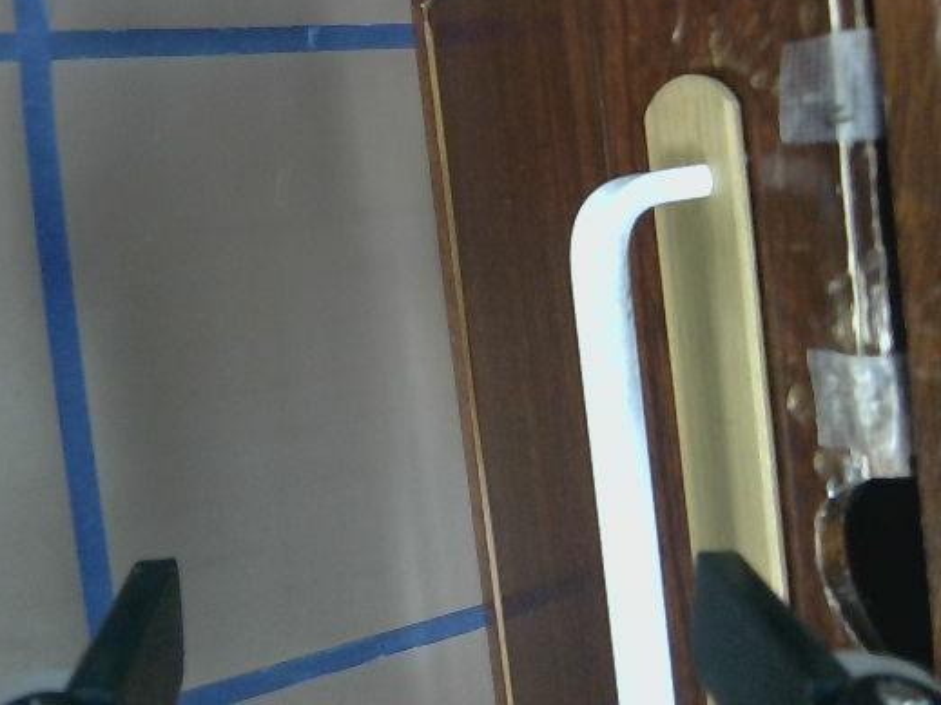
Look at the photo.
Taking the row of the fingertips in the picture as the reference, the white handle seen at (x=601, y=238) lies above it.
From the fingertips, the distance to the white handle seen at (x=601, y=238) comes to 82 millimetres.
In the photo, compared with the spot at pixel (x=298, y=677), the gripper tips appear higher.
